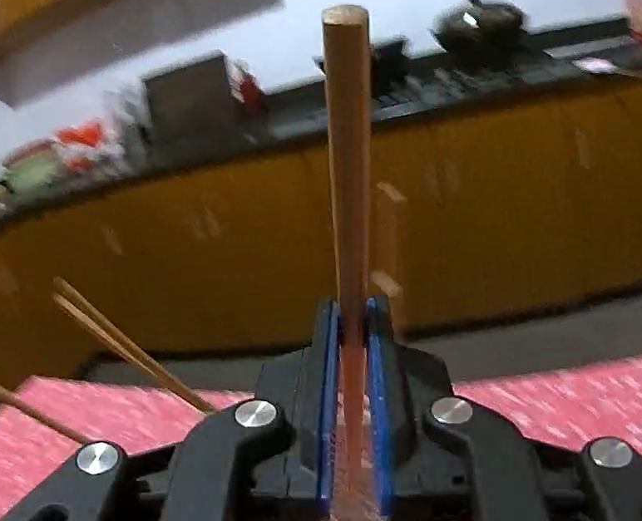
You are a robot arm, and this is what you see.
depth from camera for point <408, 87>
1.50 m
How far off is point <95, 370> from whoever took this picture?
2.01 m
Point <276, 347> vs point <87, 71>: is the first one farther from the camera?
no
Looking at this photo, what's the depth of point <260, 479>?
0.07 m
